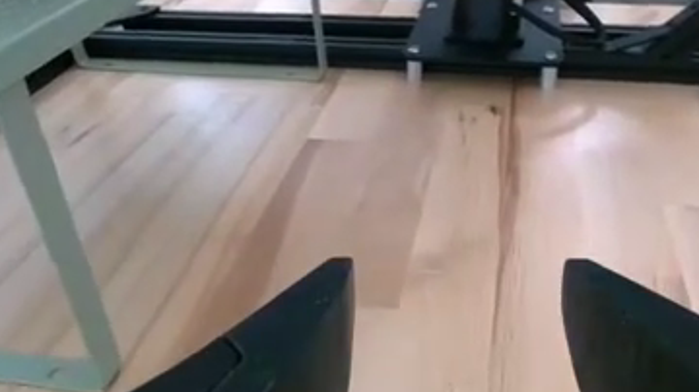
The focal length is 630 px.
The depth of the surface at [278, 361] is 7 cm.
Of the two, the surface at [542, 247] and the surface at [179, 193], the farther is the surface at [179, 193].
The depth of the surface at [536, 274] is 31 cm.
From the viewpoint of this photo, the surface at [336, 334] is 9 cm away.
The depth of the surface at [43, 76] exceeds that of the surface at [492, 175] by 16 cm.
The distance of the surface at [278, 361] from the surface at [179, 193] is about 35 cm.
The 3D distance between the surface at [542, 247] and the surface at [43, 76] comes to 44 cm.
